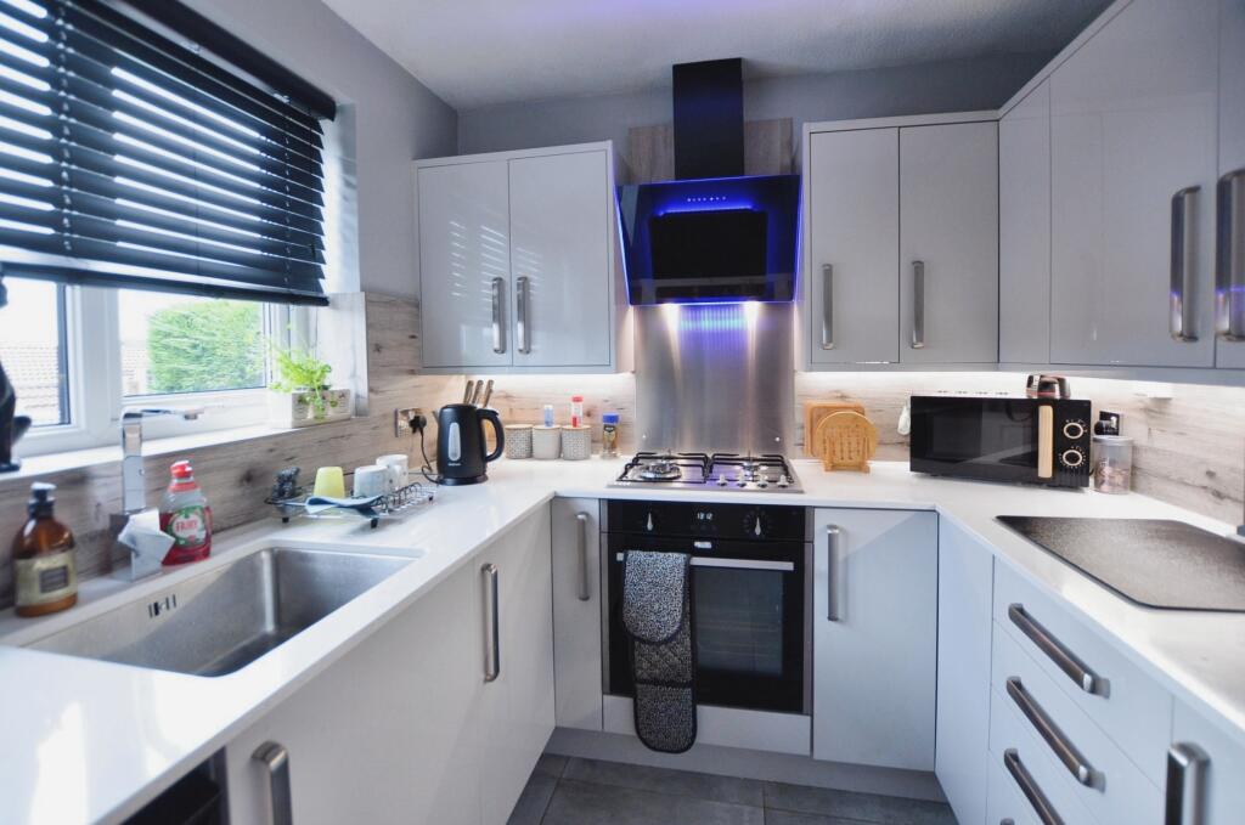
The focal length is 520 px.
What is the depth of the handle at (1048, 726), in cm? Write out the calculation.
Opposite edges: (1006, 681), (1098, 789)
True size ~ 23.4 cm
Apparent size = sqrt((1098 - 1006)**2 + (789 - 681)**2) = 142 px
Depth = focal length * true size / apparent size = 520 * 23.4 / 142 = 85.7 cm
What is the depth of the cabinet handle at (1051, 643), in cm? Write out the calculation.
Opposite edges: (1009, 605), (1103, 695)
True size ~ 21.3 cm
Apparent size = sqrt((1103 - 1009)**2 + (695 - 605)**2) = 130 px
Depth = focal length * true size / apparent size = 520 * 21.3 / 130 = 85.2 cm
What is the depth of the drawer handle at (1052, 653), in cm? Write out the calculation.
Opposite edges: (1008, 606), (1104, 695)
True size ~ 21.4 cm
Apparent size = sqrt((1104 - 1008)**2 + (695 - 606)**2) = 131 px
Depth = focal length * true size / apparent size = 520 * 21.4 / 131 = 84.9 cm
